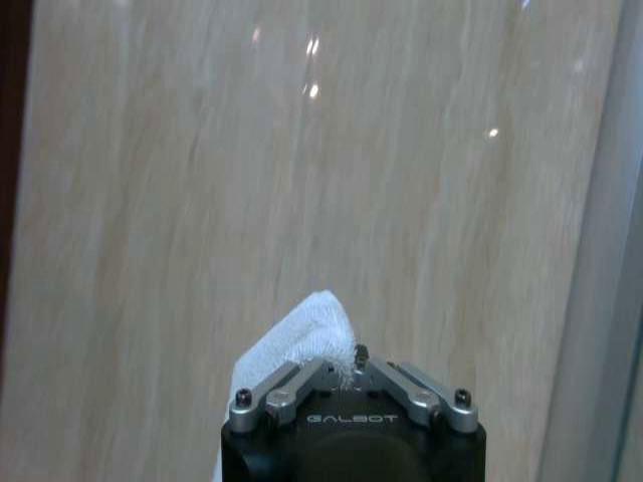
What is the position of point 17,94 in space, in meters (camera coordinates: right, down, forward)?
(-0.259, -0.095, 0.272)

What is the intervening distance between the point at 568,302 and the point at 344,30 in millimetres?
255

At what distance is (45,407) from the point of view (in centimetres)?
28.2

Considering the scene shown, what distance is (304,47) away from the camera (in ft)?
0.896

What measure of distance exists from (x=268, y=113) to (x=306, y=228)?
79mm

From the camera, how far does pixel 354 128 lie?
0.902 ft

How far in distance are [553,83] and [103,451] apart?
0.455 metres

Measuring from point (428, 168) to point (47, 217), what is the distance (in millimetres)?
328

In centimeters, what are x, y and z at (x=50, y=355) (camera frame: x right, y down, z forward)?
(-23.9, 7.2, 28.1)

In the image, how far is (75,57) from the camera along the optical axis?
274 millimetres

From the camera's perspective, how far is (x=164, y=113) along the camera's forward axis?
0.275 metres

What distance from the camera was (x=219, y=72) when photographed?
0.899ft

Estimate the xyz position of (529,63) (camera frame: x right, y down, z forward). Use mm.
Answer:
(173, -115, 274)

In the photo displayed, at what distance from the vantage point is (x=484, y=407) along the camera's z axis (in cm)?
28.2

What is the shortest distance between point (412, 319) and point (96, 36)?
1.062 ft

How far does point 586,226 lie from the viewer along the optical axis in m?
0.271

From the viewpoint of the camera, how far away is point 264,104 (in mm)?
275

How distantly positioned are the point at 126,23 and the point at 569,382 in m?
0.437
